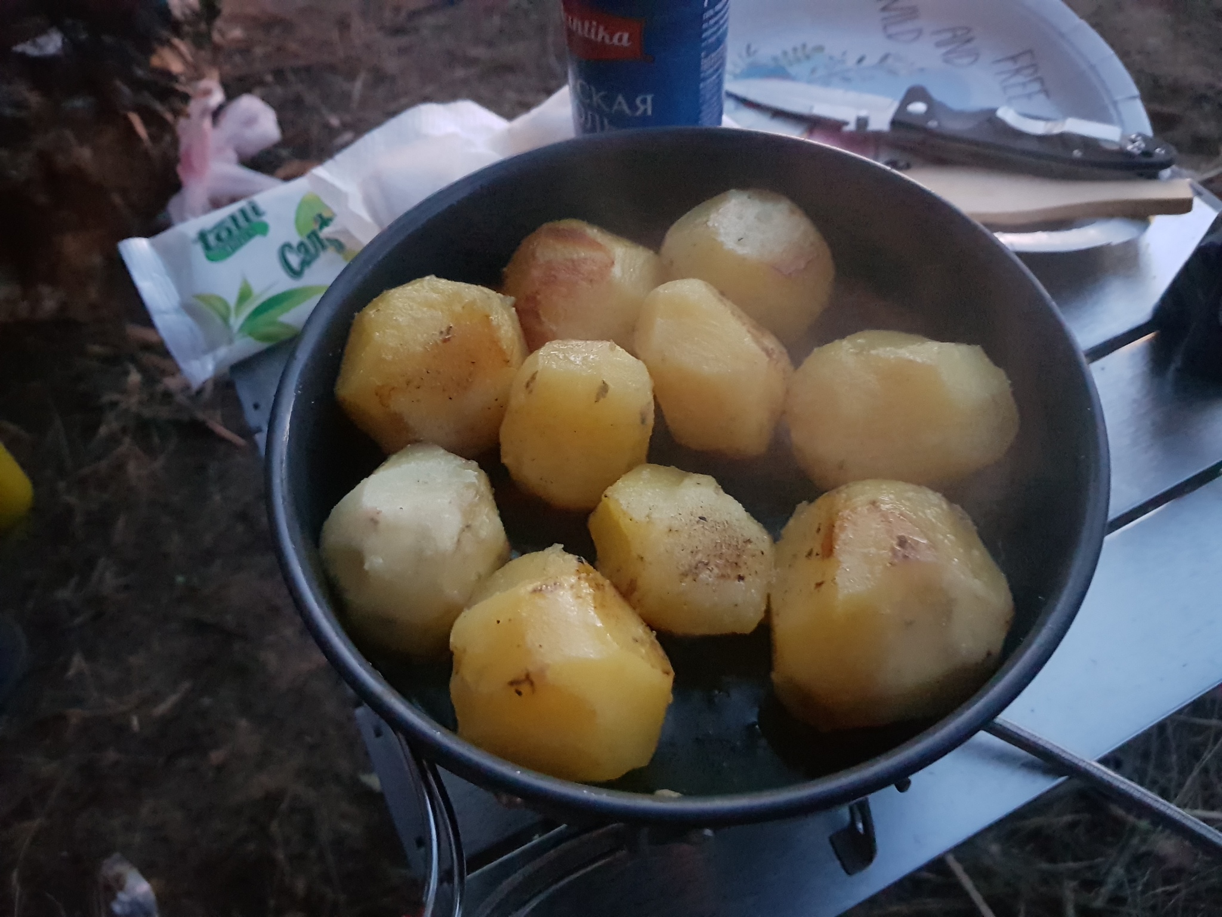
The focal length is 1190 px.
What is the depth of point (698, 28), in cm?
37.1
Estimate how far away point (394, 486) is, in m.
0.310
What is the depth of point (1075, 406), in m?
0.308
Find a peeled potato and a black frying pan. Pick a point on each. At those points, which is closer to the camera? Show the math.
Peeled potato: at (883, 608), depth ≈ 28.6 cm
Black frying pan: at (720, 673), depth ≈ 31.8 cm
Depths: 28.6 < 31.8
Answer: peeled potato
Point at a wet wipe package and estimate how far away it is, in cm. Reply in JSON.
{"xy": [238, 276], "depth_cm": 45.9}
